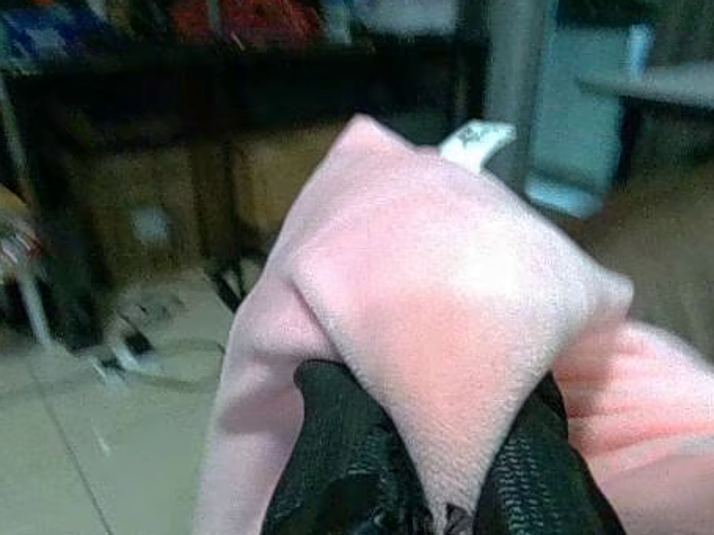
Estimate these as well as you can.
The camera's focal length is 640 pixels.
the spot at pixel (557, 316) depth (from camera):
7.5 cm
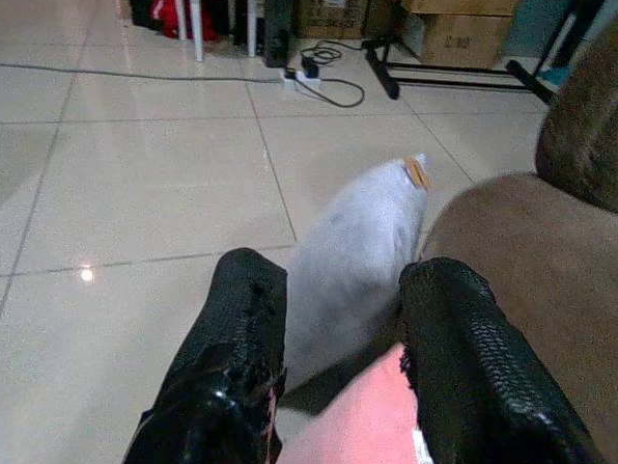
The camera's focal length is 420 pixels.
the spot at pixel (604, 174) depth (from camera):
48.7 cm
